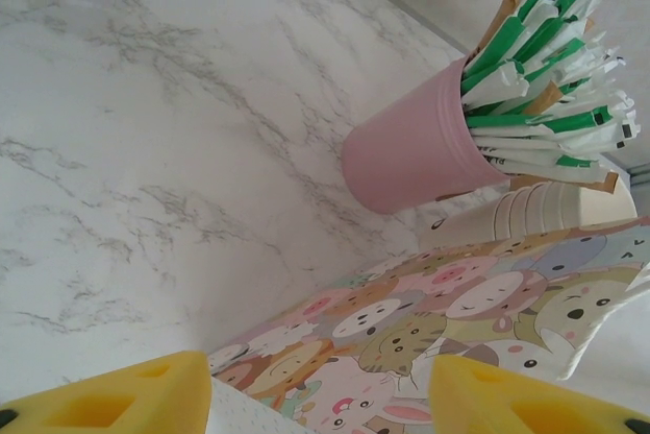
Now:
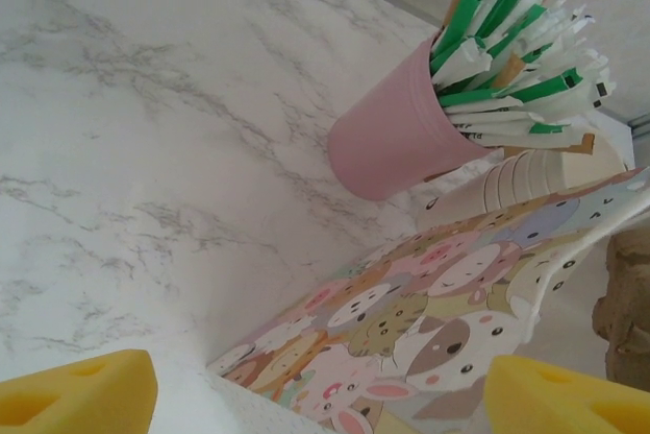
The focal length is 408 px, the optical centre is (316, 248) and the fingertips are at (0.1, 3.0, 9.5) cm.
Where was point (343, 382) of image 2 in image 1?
[355, 398]
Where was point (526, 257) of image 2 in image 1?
[553, 289]
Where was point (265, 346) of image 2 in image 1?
[260, 349]
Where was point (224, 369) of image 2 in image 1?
[214, 368]
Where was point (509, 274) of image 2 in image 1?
[536, 305]
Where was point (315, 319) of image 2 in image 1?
[316, 327]
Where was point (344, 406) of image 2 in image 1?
[358, 424]
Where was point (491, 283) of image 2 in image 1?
[516, 311]
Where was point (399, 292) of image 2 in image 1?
[412, 310]
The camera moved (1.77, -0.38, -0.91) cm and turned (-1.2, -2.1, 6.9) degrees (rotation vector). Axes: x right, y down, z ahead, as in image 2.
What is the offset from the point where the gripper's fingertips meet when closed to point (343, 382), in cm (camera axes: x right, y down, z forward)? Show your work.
Same point in image 1: (355, 398)
Lens distortion: small
Corrected for the turn = (355, 398) rotated by (1.2, 2.1, -6.9) degrees = (387, 382)
Parallax in x = 387 - 343 = 44 px
Pixels from centre = 387 - 316 = 71 px
Depth = (focal length * move right - pixels from centre * move ahead) / parallax = (408 * 1.77 - 71 * (-0.91)) / 44 = (722.16 - (-64.61)) / 44 = 786.77 / 44 = 17.9 cm
Right of the camera = (x - centre x) * depth / focal length = (343 - 316) * 17.9 / 408 = 1.2 cm
Down from the camera = (y - centre y) * depth / focal length = (382 - 248) * 17.9 / 408 = 5.9 cm
Offset = (right, down, depth) - fingertips = (1.2, 5.9, 17.9) - (0.1, 3.0, 9.5) = (1.1, 2.9, 8.4) cm
Would closing now pinch that exact spot? no
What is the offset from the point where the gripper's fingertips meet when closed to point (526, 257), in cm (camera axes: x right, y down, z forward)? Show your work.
Same point in image 1: (553, 289)
Lens distortion: small
Corrected for the turn = (553, 289) rotated by (1.2, 2.1, -6.9) degrees = (576, 251)
Parallax in x = 576 - 526 = 50 px
Pixels from centre = 576 - 316 = 260 px
Depth = (focal length * move right - pixels from centre * move ahead) / parallax = (408 * 1.77 - 260 * (-0.91)) / 50 = (722.16 - (-236.6)) / 50 = 958.76 / 50 = 19.2 cm
Right of the camera = (x - centre x) * depth / focal length = (526 - 316) * 19.2 / 408 = 9.9 cm
Down from the camera = (y - centre y) * depth / focal length = (257 - 248) * 19.2 / 408 = 0.4 cm
Offset = (right, down, depth) - fingertips = (9.9, 0.4, 19.2) - (0.1, 3.0, 9.5) = (9.8, -2.6, 9.7) cm
Would closing now pinch that exact spot? no
